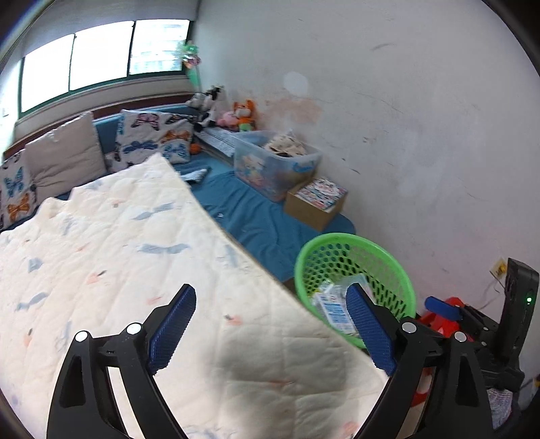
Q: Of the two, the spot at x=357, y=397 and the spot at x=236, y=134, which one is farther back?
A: The spot at x=236, y=134
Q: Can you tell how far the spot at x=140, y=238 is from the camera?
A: Roughly 0.304 metres
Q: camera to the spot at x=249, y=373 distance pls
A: Roughly 0.186 metres
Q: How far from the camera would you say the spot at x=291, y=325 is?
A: Roughly 0.242 metres
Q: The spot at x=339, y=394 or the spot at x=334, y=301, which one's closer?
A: The spot at x=339, y=394
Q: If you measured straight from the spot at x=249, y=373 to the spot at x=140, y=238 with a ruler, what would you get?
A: Roughly 0.270 metres
